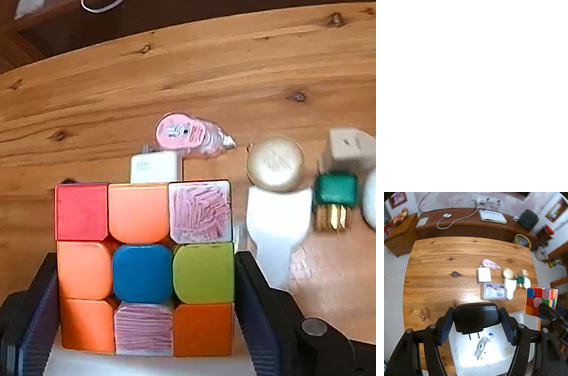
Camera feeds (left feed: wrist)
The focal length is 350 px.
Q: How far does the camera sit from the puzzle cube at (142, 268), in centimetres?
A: Around 9.6 centimetres.
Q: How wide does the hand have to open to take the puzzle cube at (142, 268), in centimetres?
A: 1.7 centimetres, roughly.
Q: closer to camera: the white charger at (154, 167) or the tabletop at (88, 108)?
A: The white charger is in front.
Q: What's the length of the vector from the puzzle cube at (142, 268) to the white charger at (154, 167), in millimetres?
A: Approximately 221 millimetres.
